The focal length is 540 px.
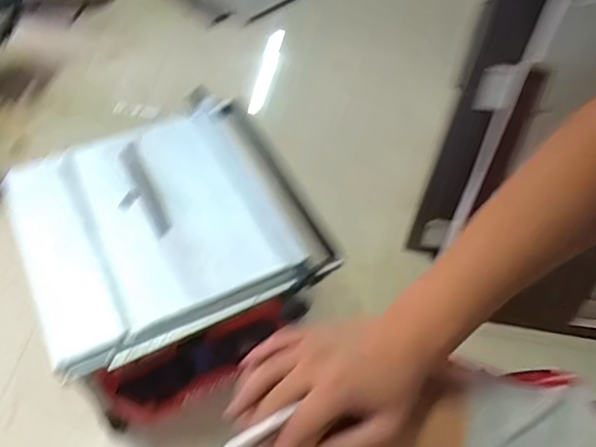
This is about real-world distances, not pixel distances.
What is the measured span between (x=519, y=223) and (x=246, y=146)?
1.973ft

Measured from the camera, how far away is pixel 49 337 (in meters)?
0.724

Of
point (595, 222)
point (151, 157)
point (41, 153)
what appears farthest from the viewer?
point (41, 153)

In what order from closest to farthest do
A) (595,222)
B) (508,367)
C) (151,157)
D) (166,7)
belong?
(595,222)
(151,157)
(508,367)
(166,7)

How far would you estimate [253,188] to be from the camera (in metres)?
0.882

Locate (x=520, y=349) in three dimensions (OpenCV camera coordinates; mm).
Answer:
(436, 247, 1065)

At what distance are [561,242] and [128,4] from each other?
5.435 ft

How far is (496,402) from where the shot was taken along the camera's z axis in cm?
45.5

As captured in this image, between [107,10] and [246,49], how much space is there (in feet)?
1.523

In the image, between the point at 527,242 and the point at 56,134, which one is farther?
the point at 56,134

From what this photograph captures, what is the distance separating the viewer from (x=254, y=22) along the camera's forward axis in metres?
1.826

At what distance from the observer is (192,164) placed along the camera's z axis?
895 millimetres

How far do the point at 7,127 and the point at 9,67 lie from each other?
0.157 metres

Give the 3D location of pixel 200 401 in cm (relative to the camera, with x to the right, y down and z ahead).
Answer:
(-16.7, 30.5, 92.0)

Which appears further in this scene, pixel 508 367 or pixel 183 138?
pixel 508 367

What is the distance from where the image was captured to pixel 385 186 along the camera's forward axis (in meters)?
1.310

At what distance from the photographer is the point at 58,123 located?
1.345m

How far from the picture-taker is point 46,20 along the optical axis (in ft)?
4.994

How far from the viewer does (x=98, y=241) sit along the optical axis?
81.7cm

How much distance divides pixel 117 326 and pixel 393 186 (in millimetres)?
781

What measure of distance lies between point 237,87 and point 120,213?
120.2cm

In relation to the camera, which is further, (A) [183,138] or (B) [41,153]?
(B) [41,153]

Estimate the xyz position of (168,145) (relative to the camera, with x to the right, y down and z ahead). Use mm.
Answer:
(-218, -131, 912)
